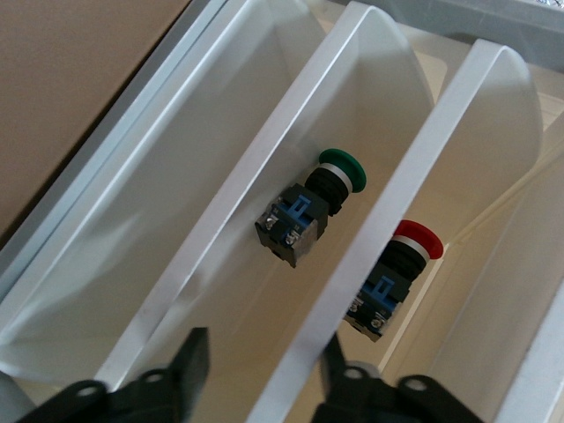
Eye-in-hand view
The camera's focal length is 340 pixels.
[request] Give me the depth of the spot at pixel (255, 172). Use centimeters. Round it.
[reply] 16 cm.
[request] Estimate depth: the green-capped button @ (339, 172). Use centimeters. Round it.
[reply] 22 cm.
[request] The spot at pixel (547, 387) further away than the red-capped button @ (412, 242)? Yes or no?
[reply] No.
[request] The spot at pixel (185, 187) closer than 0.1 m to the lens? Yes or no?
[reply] No.
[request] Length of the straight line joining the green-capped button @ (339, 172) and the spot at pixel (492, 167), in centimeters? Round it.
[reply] 11 cm.
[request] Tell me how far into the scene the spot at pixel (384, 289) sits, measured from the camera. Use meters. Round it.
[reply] 0.21 m.
